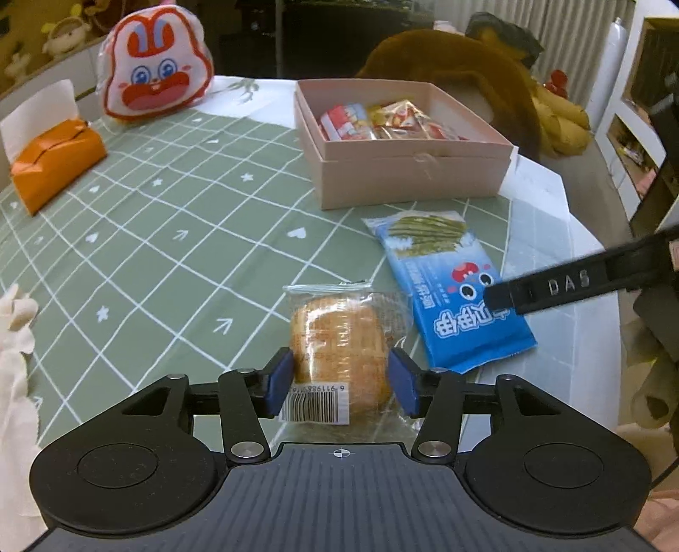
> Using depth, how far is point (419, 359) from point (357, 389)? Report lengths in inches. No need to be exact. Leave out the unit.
3
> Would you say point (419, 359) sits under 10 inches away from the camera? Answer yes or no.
yes
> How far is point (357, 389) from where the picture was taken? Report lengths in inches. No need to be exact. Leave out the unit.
5
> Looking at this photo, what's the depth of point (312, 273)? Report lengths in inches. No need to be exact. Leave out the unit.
9
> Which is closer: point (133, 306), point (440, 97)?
point (133, 306)
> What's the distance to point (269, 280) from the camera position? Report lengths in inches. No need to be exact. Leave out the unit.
9
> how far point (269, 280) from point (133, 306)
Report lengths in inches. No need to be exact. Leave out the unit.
4
